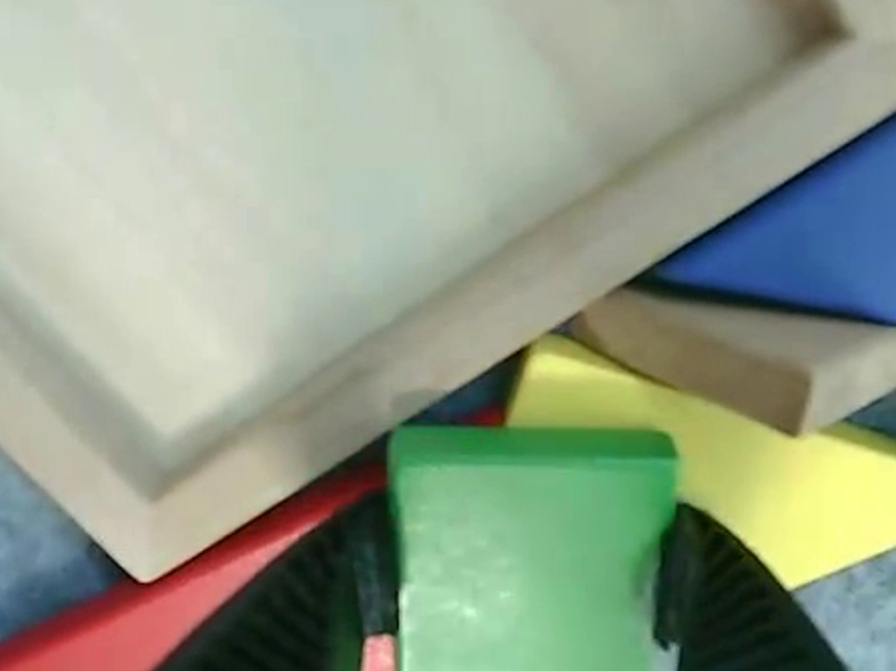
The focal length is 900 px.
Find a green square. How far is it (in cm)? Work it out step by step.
Pixel: (534, 519)
Edge pixels: (395, 556), (658, 556)
Size in the image = 658 - 395 = 263 px
Actual size ≈ 3.2 cm
Distance from the camera = focal length * actual size / size in the image = 900 * 3.2 / 263 = 11.0 cm
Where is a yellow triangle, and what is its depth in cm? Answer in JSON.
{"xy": [812, 481], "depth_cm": 11.9}
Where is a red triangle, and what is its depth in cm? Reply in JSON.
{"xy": [93, 659], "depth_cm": 12.8}
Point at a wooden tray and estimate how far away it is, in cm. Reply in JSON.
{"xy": [512, 329], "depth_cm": 10.9}
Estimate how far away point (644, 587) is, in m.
0.112
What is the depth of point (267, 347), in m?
0.115
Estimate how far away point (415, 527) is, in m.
0.109
